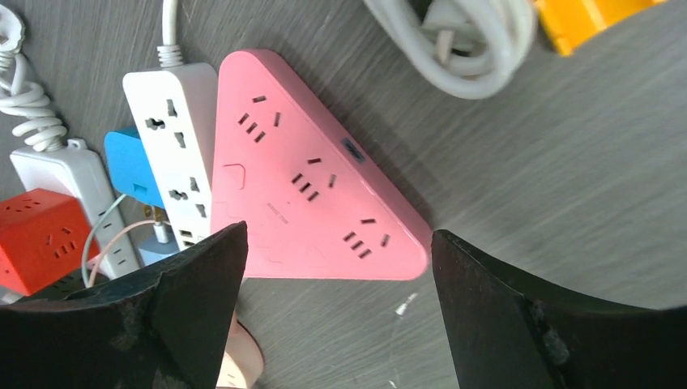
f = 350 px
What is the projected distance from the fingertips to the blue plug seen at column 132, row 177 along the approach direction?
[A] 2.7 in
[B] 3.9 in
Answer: B
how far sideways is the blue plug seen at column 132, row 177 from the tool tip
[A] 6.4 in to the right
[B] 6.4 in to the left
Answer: B
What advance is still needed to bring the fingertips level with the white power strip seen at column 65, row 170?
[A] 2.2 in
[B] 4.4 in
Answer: B
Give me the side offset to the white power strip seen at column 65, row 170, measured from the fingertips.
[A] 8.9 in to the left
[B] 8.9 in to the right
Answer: A
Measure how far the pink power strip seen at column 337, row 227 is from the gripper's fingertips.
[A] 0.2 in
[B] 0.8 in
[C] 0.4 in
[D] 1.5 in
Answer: D
